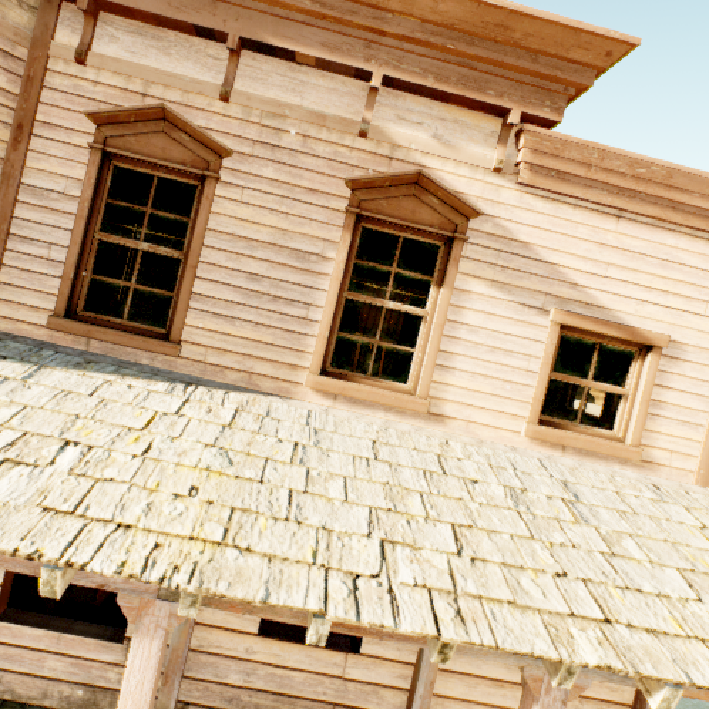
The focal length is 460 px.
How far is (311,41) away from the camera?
4093 millimetres

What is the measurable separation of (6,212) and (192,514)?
3553 millimetres

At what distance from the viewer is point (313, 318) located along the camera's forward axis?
4558mm

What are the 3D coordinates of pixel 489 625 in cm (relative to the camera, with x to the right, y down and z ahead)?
(73, 148, 267)

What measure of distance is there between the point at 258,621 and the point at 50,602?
7.56 feet

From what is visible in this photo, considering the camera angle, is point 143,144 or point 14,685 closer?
point 143,144

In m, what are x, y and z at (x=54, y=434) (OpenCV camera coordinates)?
(-2.08, 0.55, 3.10)

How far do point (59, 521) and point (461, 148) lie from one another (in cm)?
453

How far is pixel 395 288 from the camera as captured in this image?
42.9 ft

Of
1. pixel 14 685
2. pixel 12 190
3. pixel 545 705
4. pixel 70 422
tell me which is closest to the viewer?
pixel 545 705

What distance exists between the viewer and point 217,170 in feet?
14.1

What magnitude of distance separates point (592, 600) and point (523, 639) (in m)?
0.74

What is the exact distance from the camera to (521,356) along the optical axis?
4830mm

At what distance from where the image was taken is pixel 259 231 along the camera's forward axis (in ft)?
14.5

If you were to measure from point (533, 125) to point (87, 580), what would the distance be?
5126mm

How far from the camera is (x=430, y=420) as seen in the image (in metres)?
4.79

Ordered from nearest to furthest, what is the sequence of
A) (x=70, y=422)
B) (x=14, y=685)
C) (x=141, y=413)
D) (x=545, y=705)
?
(x=545, y=705), (x=70, y=422), (x=141, y=413), (x=14, y=685)

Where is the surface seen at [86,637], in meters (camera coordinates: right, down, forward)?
(-2.68, 2.79, 4.61)

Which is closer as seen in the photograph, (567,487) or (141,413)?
(141,413)

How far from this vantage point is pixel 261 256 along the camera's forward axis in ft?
14.6

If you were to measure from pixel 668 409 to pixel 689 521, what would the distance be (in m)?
1.19

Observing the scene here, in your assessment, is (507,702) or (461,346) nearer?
(461,346)

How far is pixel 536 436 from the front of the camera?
16.0 ft
